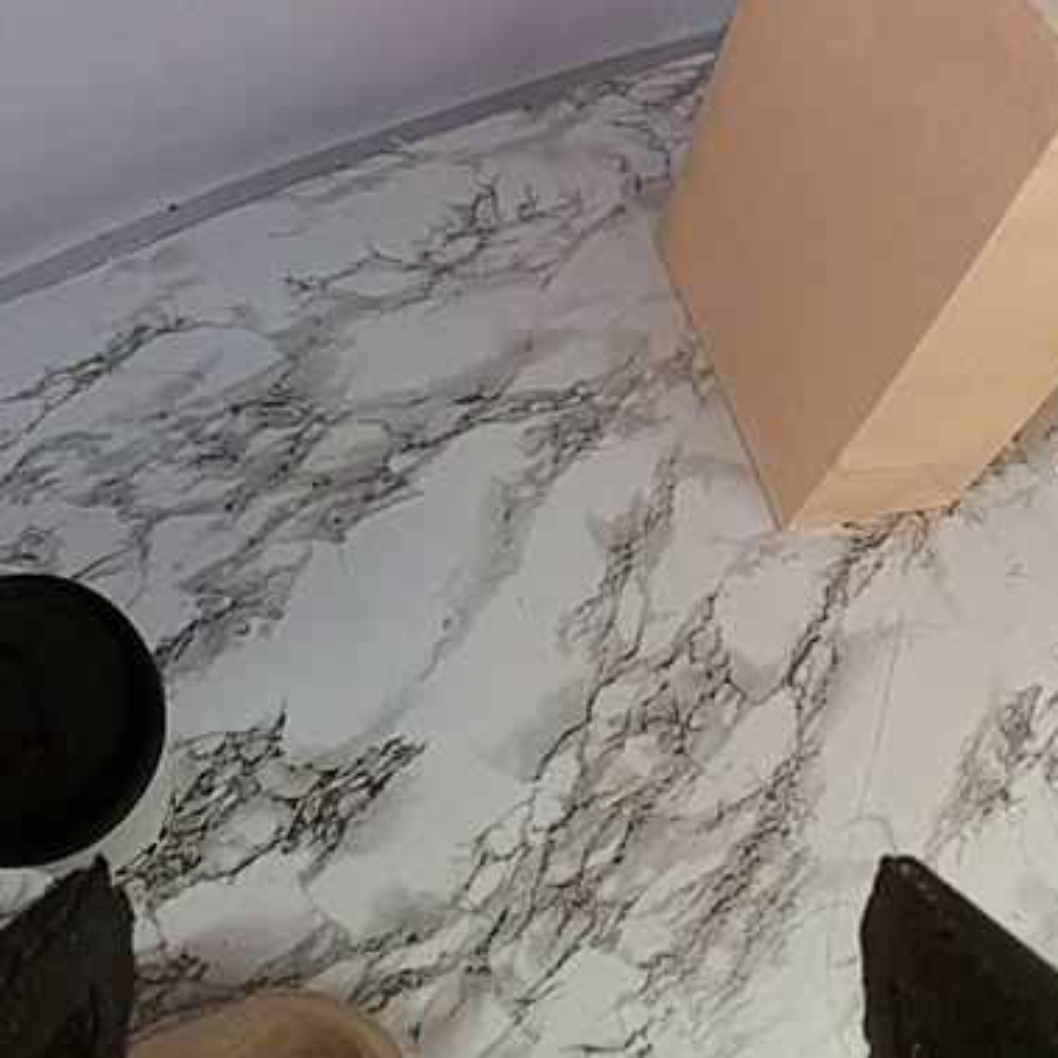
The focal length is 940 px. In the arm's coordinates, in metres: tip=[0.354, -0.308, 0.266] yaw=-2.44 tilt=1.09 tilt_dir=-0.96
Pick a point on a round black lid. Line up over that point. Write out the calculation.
Round black lid: at (18, 704)
Going straight down, the gripper lands at: (390, 1017)
Offset right in the picture ≈ -0.110 m
Offset up in the picture ≈ 0.068 m
Picture right, in the arm's axes = (cos(yaw), sin(yaw)) = (cos(-2.44), sin(-2.44)) = (-0.764, -0.645)
Picture up, in the arm's axes = (-sin(yaw), cos(yaw)) = (0.645, -0.764)
Move = offset right × picture right + offset up × picture up = -0.110 × (-0.764, -0.645) + 0.068 × (0.645, -0.764) = (0.128, 0.019) m
Target = tip + move = (0.354, -0.308) + (0.128, 0.019) = (0.482, -0.289) m
Distance to move = √(0.128² + 0.019²) = 0.129 m
Lined up already (within 0.02 m)? 0.129 ≥ 0.02, so no
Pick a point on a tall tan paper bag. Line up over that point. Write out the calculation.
Tall tan paper bag: at (950, 154)
Going straight down, the gripper lands at: (390, 1017)
Offset right in the picture ≈ 0.179 m
Offset up in the picture ≈ 0.251 m
Picture right, in the arm's axes = (cos(yaw), sin(yaw)) = (cos(-2.44), sin(-2.44)) = (-0.764, -0.645)
Picture up, in the arm's axes = (-sin(yaw), cos(yaw)) = (0.645, -0.764)
Move = offset right × picture right + offset up × picture up = 0.179 × (-0.764, -0.645) + 0.251 × (0.645, -0.764) = (0.025, -0.307) m
Target = tip + move = (0.354, -0.308) + (0.025, -0.307) = (0.379, -0.615) m
Distance to move = √(0.025² + (-0.307)²) = 0.308 m
Lined up already (within 0.02 m)? 0.308 ≥ 0.02, so no
